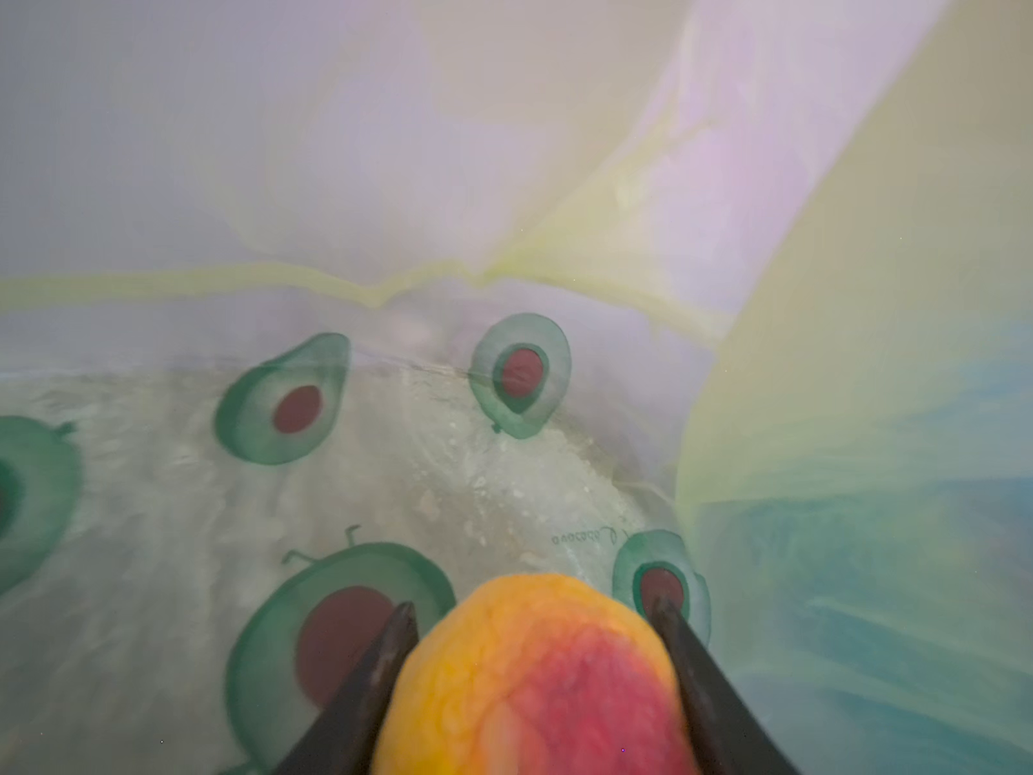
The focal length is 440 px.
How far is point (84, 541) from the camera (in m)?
0.107
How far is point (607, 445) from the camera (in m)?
0.198
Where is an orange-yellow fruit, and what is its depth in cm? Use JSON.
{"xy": [518, 722], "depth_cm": 6.3}
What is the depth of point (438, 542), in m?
0.142
